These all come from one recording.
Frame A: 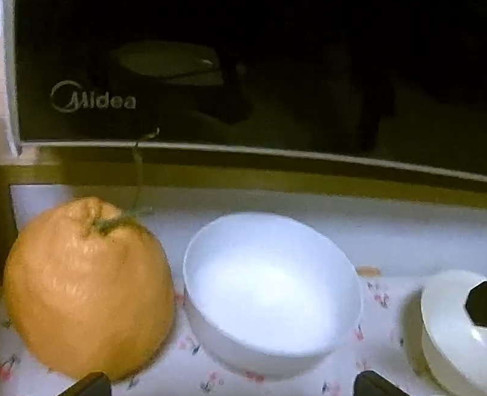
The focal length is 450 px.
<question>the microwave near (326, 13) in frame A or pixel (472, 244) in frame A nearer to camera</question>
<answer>microwave near (326, 13) in frame A</answer>
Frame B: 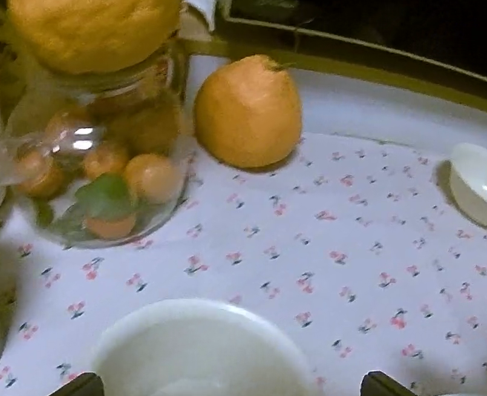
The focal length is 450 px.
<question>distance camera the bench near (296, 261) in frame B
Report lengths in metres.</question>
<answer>0.333</answer>
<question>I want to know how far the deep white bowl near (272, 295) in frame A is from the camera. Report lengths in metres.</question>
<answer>0.298</answer>
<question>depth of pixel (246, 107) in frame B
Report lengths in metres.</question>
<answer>0.359</answer>
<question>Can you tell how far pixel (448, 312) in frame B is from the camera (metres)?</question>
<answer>0.325</answer>
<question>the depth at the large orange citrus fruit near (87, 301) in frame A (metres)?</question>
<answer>0.190</answer>
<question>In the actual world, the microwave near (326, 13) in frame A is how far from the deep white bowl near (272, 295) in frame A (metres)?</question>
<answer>0.185</answer>
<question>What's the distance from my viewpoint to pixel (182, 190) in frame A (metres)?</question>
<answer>0.290</answer>
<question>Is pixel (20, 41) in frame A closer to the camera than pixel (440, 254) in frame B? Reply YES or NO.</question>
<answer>YES</answer>
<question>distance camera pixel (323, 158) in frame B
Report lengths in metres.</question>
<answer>0.443</answer>
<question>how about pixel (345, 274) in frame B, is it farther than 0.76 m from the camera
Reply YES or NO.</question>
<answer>NO</answer>
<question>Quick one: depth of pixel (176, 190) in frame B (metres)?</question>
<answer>0.330</answer>
